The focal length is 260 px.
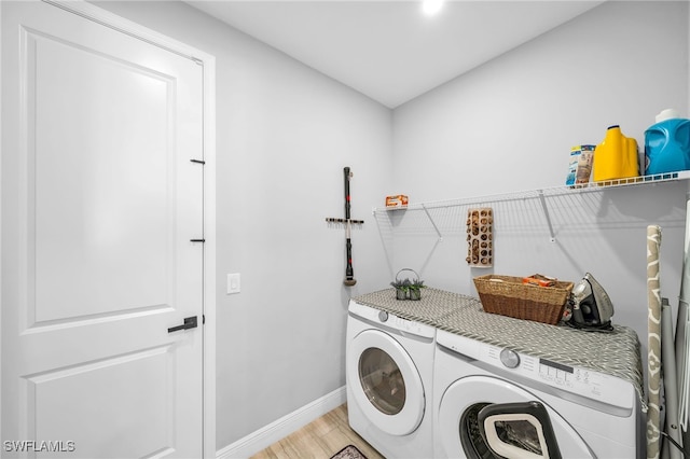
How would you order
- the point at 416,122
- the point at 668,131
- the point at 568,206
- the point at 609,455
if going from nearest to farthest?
the point at 609,455
the point at 668,131
the point at 568,206
the point at 416,122

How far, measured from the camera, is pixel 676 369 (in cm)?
89

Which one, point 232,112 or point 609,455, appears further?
point 232,112

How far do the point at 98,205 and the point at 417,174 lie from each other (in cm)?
218

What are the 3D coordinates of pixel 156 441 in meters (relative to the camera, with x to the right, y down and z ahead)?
(-0.95, 1.07, 1.32)

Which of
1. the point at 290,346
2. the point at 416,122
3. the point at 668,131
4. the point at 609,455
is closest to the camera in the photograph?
the point at 609,455

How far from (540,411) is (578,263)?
1.26 meters

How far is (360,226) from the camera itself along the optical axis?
7.60 feet

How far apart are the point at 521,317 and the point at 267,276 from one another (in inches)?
59.3

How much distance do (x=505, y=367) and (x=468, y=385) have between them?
18 cm

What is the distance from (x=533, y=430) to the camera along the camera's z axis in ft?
3.71

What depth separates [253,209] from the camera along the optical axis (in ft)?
5.50

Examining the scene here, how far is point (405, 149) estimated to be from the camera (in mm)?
2480

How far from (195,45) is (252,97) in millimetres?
373

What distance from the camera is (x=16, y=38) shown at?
3.38 ft

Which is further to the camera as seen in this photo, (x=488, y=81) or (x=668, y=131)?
(x=488, y=81)

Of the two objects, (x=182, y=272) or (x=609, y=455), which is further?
(x=182, y=272)

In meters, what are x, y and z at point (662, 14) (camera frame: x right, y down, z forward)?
(1.55, -1.05, 1.28)

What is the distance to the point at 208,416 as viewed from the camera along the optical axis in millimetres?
1467

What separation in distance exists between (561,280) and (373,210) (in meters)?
1.43

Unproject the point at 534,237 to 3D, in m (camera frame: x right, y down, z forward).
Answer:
(1.22, 0.05, 1.69)

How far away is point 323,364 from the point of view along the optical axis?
6.71 feet

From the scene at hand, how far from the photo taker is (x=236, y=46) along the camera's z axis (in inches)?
63.9
